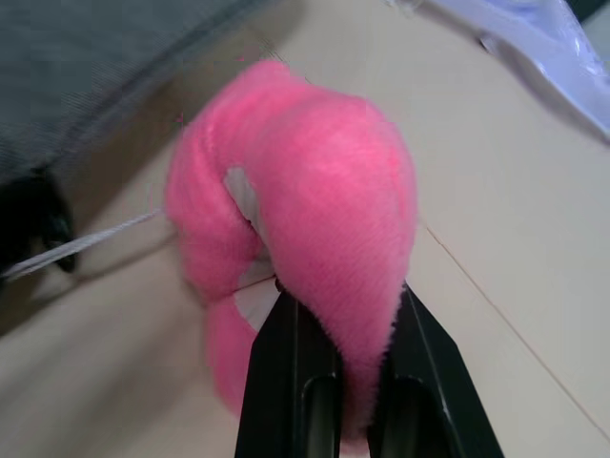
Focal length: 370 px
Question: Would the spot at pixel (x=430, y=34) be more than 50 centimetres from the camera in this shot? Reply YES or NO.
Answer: NO

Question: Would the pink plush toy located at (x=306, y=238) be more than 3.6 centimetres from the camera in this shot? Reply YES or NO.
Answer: YES

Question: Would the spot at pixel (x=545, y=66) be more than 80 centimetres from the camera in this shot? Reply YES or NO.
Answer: NO

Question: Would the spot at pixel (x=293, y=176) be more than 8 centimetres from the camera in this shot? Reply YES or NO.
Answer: NO

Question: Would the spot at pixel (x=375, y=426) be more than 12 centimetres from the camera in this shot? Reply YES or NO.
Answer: NO

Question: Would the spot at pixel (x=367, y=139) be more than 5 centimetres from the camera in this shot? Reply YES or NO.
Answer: YES

